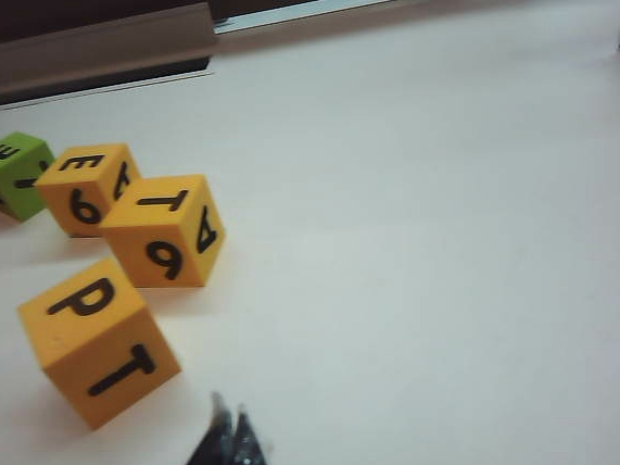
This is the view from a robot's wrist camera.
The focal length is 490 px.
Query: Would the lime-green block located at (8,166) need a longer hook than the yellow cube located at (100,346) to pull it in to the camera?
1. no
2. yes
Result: 2
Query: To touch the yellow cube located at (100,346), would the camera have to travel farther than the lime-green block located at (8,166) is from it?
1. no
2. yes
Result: 1
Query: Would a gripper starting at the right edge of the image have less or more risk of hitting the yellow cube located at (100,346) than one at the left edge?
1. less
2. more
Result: 1
